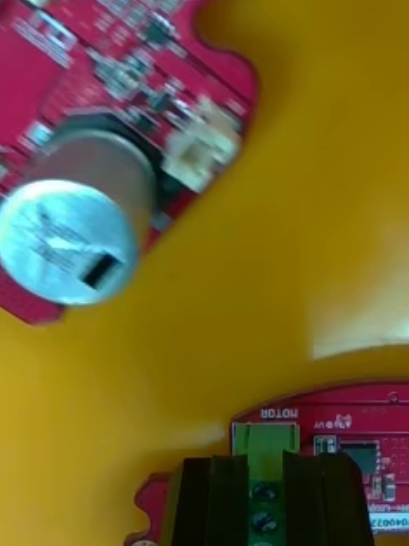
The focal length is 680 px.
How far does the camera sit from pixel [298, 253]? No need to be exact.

around 106 mm

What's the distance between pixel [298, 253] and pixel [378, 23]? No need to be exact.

around 37 mm

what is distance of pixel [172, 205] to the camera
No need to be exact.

around 90 mm

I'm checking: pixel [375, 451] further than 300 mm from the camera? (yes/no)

no

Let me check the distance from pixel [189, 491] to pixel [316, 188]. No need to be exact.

around 48 mm

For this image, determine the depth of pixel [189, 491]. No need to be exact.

around 105 mm

